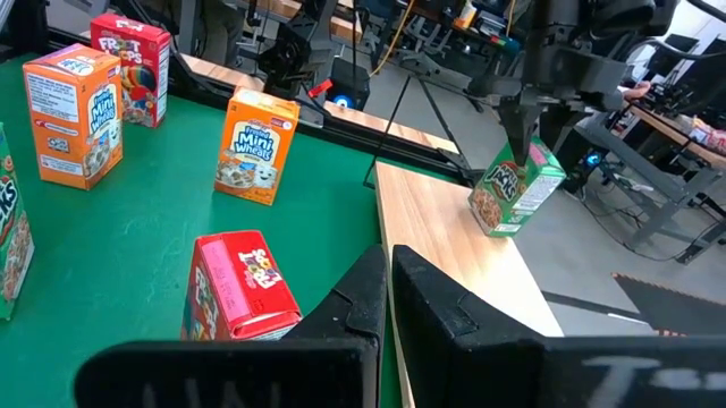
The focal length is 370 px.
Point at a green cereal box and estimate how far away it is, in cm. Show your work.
Position in the image: (513, 188)
Opposite edges: (480, 223), (547, 148)
Size in pixels = sqrt((547 - 480)^2 + (223 - 148)^2) = 101 px
Real size: about 12.7 cm
Distance = focal length * real size / size in pixels = 370 * 12.7 / 101 = 46.5 cm
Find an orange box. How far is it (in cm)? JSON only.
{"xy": [74, 75], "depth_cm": 30.8}
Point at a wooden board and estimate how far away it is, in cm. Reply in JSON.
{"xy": [424, 214], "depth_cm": 48.6}
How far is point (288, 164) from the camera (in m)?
0.542
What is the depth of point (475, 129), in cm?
360.5
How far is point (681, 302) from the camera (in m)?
2.263
